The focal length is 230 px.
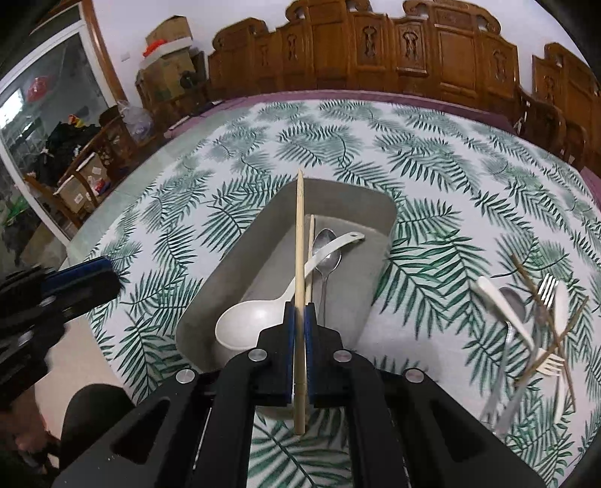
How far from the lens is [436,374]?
14.6 cm

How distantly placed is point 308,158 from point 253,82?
1.43m

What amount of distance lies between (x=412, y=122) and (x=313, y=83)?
39.94 inches

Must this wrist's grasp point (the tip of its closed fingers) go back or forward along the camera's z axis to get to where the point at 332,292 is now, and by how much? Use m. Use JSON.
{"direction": "forward", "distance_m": 0.083}

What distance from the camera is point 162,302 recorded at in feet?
0.81

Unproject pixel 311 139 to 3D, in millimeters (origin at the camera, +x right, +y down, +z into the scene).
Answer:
(24, -228, 423)

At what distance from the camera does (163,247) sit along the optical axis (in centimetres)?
31.0

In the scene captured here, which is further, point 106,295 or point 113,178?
point 113,178

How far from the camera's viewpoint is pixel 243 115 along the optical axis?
0.65 m

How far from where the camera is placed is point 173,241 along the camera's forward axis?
314 millimetres

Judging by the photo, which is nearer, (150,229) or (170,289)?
(170,289)

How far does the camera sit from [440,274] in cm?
19.9

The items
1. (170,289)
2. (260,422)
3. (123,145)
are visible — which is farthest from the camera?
(123,145)

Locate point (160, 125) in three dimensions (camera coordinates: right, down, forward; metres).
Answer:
(-1.056, -0.974, 1.325)

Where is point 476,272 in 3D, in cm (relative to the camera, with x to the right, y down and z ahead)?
(18.6, 2.0, 18.9)

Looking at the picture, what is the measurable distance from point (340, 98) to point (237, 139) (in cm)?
73.4

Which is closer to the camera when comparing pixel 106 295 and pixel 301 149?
pixel 106 295

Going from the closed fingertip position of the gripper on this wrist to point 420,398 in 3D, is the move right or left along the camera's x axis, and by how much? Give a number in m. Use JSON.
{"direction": "right", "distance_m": 0.037}

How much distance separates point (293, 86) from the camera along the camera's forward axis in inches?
46.33

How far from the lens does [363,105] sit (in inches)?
20.43

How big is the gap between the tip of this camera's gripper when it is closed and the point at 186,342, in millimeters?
102

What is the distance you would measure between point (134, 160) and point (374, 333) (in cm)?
152.8

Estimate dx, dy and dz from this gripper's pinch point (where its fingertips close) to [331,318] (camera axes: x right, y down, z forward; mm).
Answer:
(28, 21, 68)

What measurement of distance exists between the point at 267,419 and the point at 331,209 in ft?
0.73

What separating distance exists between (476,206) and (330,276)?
0.23m

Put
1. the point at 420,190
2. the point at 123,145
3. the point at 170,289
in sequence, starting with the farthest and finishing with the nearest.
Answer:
the point at 123,145 → the point at 420,190 → the point at 170,289

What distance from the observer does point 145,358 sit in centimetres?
20.2
